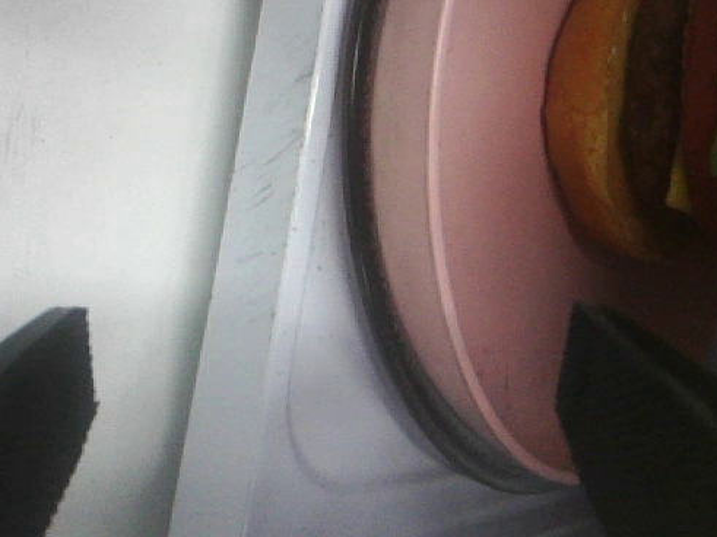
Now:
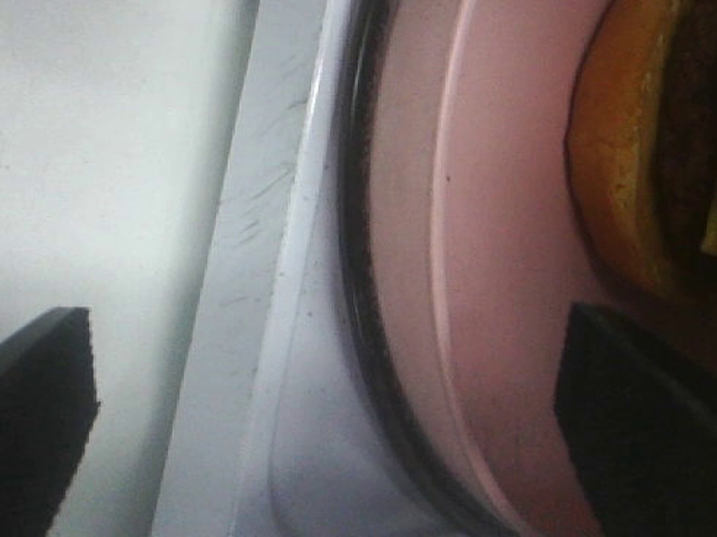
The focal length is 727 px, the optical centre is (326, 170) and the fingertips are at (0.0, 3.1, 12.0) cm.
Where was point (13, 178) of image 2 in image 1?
[49, 150]
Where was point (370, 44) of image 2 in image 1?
[367, 21]
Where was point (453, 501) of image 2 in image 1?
[452, 440]
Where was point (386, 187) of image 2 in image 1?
[386, 145]
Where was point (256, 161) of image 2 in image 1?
[267, 130]
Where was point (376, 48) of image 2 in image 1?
[372, 25]
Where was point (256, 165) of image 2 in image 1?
[267, 134]
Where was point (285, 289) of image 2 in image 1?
[297, 243]
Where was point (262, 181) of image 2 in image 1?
[273, 148]
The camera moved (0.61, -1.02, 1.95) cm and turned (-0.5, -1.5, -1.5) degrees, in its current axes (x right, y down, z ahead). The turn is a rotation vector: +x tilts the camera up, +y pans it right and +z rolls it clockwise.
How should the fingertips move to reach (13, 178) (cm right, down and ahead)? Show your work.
Match in image 1: (49, 150)
Lens distortion: small
With the camera's turn undone = (49, 150) rotated by (0.5, 1.5, 1.5) degrees = (71, 137)
Parallax in x = 71 - 13 = 58 px
Pixels from centre = 71 - 326 = -255 px
Depth = (focal length * move right - pixels from centre * move ahead) / parallax = (727 * 0.61 - (-255) * 1.95) / 58 = (443.47 - (-497.25)) / 58 = 940.72 / 58 = 16.2 cm
Right of the camera = (x - centre x) * depth / focal length = (13 - 326) * 16.2 / 727 = -7.0 cm
Down from the camera = (y - centre y) * depth / focal length = (178 - 170) * 16.2 / 727 = 0.2 cm
From the fingertips = (right, down, depth) - fingertips = (-7.0, 0.2, 16.2) - (0.0, 3.1, 12.0) = (-7.0, -2.9, 4.2) cm
Would the fingertips close on that exact spot? no
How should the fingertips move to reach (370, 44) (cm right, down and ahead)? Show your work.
Match in image 1: (367, 21)
Lens distortion: small
With the camera's turn undone = (367, 21) rotated by (0.5, 1.5, 1.5) degrees = (390, 15)
Parallax in y = 15 - 44 = -29 px
Pixels from centre = 15 - 170 = -155 px
Depth = (focal length * move down - pixels from centre * move ahead) / parallax = (727 * (-1.02) - (-155) * 1.95) / (-29) = (-741.54 - (-302.25)) / (-29) = -439.29 / (-29) = 15.1 cm
Right of the camera = (x - centre x) * depth / focal length = (370 - 326) * 15.1 / 727 = 0.9 cm
Down from the camera = (y - centre y) * depth / focal length = (44 - 170) * 15.1 / 727 = -2.6 cm
From the fingertips = (right, down, depth) - fingertips = (0.9, -2.6, 15.1) - (0.0, 3.1, 12.0) = (0.9, -5.7, 3.1) cm
Would the fingertips close on that exact spot? no
